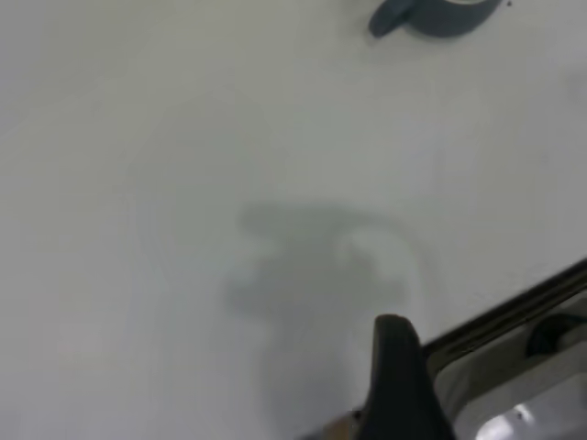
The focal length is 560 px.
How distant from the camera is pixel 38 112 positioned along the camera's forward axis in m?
0.534

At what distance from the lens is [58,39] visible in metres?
0.532

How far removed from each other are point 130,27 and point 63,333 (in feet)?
0.968

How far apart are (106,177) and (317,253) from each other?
0.212 metres

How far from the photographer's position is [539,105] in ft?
1.710

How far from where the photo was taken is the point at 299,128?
1.730 ft

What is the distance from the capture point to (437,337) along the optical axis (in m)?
0.530

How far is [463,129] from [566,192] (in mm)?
110

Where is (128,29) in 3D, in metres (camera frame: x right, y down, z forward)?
(-0.160, -0.185, 0.530)

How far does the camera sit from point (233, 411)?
535 mm

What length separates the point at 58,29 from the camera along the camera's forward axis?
0.532 meters

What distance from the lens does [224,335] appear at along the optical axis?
534mm

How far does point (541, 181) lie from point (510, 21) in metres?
0.149

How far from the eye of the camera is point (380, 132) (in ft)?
1.724

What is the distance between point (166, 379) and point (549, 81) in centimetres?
45.2

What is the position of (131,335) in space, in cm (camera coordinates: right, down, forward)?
(-15.9, 10.3, 53.6)

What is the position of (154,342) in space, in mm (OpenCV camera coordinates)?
(-138, 110, 535)

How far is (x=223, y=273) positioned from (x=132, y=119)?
16.9cm
